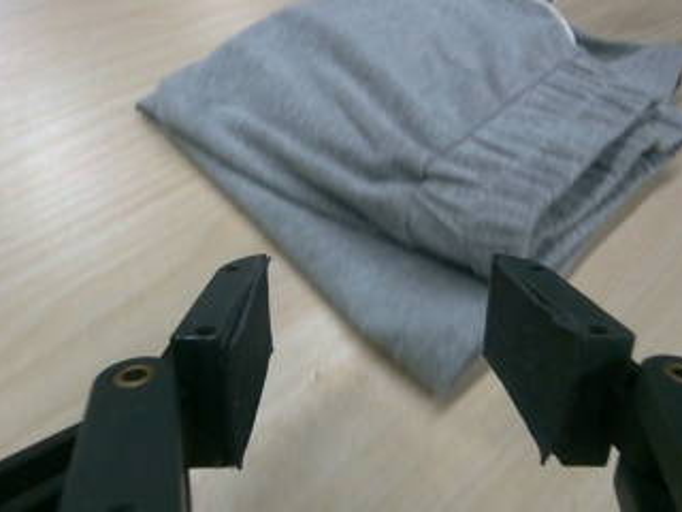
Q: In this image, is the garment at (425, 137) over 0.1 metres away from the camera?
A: yes
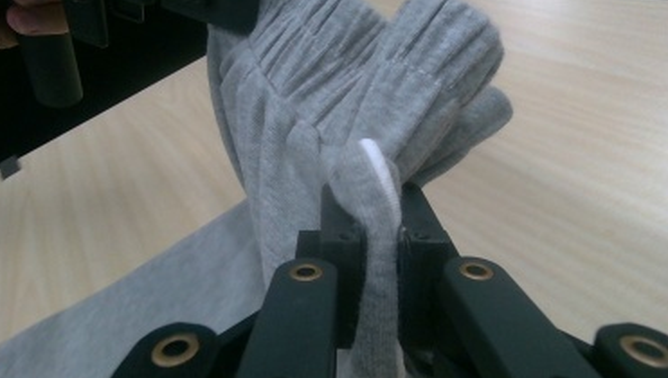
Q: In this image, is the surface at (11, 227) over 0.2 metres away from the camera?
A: yes
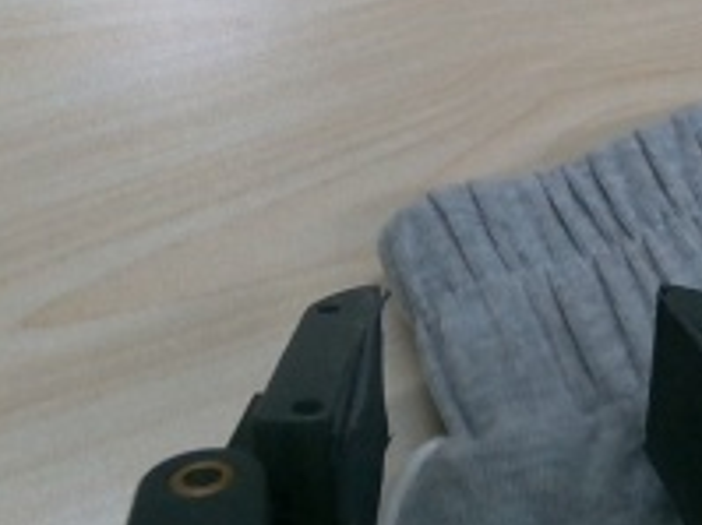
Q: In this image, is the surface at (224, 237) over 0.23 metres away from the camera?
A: no
